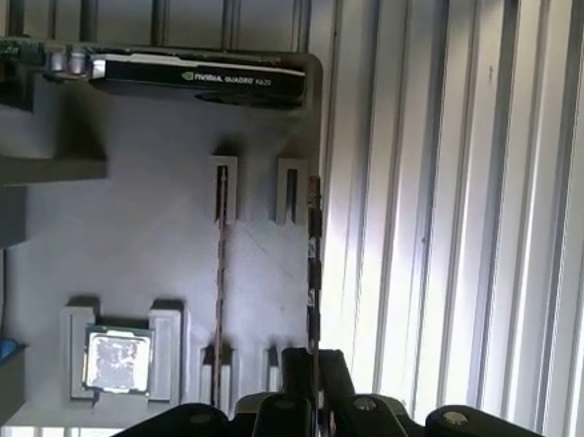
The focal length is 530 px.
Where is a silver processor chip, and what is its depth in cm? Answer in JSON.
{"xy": [118, 363], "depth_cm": 28.5}
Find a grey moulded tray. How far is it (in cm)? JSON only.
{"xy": [206, 136], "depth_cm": 28.8}
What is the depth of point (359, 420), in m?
0.111
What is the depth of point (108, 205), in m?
0.289
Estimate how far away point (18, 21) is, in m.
0.285
